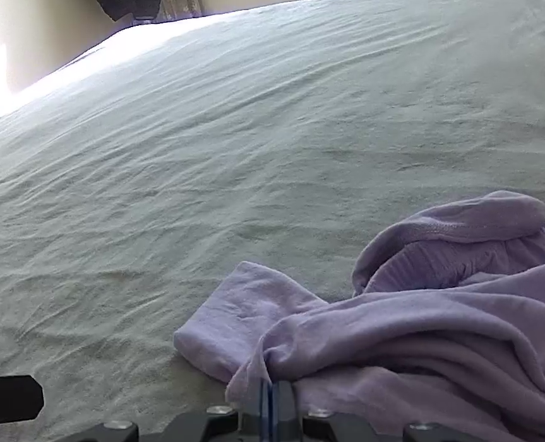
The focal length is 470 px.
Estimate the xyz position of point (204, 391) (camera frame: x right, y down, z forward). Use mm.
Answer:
(-34, 84, 220)

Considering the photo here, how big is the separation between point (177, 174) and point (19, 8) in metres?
2.069

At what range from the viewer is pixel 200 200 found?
39.1cm

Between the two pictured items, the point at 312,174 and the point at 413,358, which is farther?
the point at 312,174

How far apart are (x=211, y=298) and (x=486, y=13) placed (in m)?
0.861

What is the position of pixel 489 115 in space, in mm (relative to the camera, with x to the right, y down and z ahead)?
(207, -107, 412)

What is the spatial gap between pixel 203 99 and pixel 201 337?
46.8 cm

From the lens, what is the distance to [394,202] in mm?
325

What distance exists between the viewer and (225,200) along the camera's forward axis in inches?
14.97

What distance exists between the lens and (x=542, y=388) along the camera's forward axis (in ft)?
0.452

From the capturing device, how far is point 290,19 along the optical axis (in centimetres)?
110.2

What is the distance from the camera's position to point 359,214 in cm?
32.1

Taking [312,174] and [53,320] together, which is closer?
[53,320]

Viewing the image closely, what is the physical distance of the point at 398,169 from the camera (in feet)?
1.187

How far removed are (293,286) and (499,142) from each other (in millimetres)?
234

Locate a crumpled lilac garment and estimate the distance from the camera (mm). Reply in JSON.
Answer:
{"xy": [475, 317], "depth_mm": 135}

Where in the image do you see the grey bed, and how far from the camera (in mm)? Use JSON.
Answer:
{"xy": [203, 160], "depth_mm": 460}

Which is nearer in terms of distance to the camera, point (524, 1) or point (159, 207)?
point (159, 207)

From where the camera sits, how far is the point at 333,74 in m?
0.610
